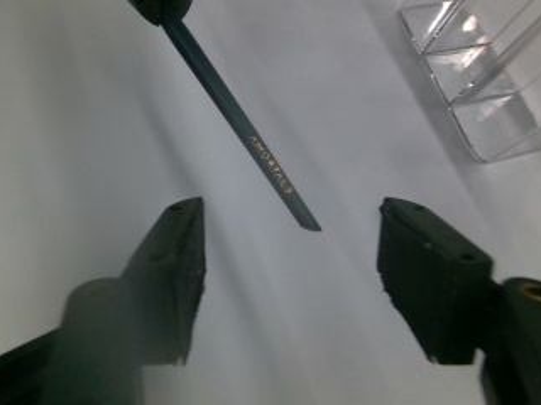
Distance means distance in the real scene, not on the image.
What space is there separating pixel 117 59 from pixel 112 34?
0.78 inches

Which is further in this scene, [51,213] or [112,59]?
[112,59]

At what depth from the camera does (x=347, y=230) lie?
0.200 metres

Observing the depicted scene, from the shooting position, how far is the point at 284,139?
214mm

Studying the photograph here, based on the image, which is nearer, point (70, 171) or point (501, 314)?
point (501, 314)

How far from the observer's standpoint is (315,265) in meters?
0.191

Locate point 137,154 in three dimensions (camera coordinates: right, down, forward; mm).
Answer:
(-72, -26, 198)

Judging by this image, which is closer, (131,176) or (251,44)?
(131,176)

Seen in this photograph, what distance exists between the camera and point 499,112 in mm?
203

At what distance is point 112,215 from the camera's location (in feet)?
0.606

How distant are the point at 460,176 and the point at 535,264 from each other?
63mm

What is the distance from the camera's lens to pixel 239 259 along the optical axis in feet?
0.613

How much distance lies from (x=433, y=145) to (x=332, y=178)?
7.0 cm

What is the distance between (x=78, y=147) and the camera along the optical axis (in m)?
0.194

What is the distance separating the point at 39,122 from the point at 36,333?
11.1cm

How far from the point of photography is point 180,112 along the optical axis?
0.210m

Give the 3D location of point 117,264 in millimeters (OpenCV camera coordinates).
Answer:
(-75, 30, 177)
